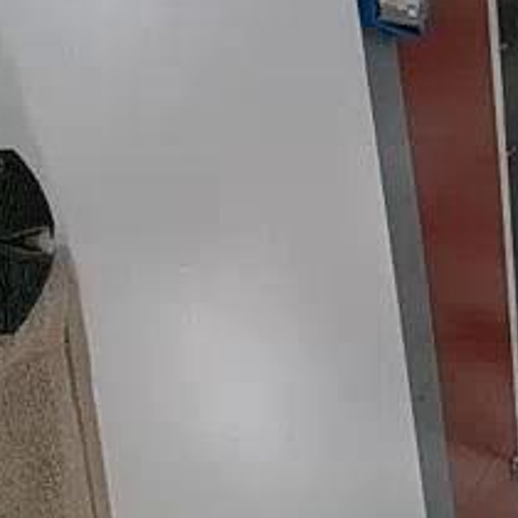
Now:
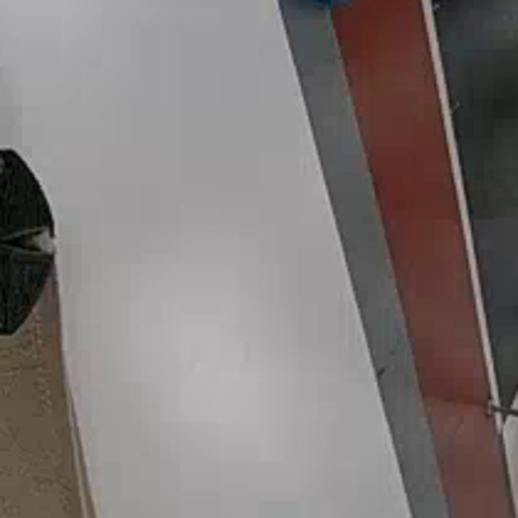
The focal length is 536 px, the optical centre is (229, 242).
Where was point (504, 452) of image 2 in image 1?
out of view
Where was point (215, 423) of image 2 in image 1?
[259, 512]
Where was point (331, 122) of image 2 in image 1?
[385, 155]
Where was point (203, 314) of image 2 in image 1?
[260, 398]
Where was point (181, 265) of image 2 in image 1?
[244, 346]
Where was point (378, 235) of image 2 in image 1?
[419, 274]
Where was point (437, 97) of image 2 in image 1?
[495, 138]
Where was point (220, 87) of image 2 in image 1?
[305, 159]
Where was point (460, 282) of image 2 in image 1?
[498, 329]
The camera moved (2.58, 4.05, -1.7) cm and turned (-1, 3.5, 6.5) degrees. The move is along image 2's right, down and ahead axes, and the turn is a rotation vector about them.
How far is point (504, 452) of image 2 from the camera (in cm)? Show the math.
In image 1: out of view, so can't triangulate
Depth by eye ≈ 348.5 cm
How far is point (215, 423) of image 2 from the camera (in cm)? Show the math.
In image 1: (259, 512)
Lens distortion: small
Without the rotation = (259, 512) rotated by (1, -3.5, -6.5) degrees = (256, 496)
Parallax in y = 496 - 423 = 73 px
Pixels from centre = 496 - 242 = 254 px
Depth = (focal length × move down - pixels from centre × move ahead) / parallax = (536 × 4.05 - 254 × (-1.7)) / 73 = (2170.8 - (-431.8)) / 73 = 2602.6 / 73 = 35.7 cm
